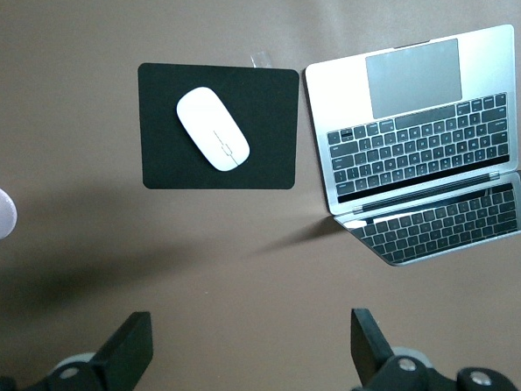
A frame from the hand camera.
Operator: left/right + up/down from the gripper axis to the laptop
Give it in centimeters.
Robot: right by 20.8cm and up by 13.2cm
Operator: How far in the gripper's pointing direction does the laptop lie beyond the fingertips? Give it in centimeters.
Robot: 32.5cm
